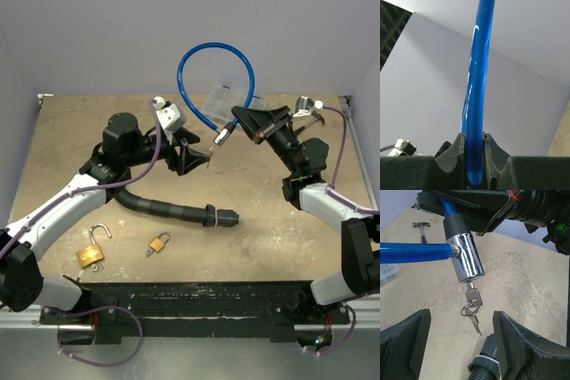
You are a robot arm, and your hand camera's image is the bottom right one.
How far is the chrome barrel near (465, 261) from my fingertips, in centimeters?
~4.5 centimeters
